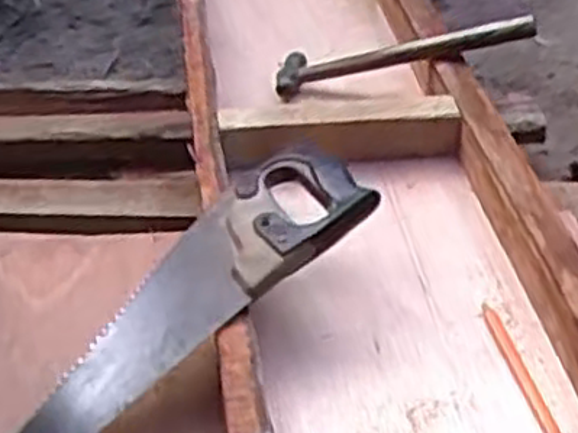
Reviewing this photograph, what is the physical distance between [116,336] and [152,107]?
661 mm

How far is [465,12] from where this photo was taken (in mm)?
1775

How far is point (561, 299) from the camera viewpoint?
77.9cm

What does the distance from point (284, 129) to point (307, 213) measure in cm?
8.9

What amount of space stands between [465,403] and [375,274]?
0.483 feet

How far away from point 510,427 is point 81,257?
1.318 ft

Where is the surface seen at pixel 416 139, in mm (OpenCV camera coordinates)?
(131, -80, 998)

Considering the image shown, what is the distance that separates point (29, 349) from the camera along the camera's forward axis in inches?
31.52

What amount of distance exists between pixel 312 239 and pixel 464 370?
0.524ft

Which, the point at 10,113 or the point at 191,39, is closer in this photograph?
the point at 191,39

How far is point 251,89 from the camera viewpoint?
1.173m

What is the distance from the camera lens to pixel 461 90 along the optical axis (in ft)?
3.363

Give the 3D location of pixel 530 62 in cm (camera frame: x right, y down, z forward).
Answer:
(38.1, -24.4, 153.7)

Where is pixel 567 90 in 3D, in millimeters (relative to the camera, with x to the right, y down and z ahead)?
(423, -194, 1493)

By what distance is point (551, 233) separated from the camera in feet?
2.705

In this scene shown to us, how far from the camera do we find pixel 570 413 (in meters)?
0.760

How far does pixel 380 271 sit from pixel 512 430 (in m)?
0.186

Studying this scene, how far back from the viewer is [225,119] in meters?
0.966

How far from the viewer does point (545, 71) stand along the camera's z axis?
1.532m
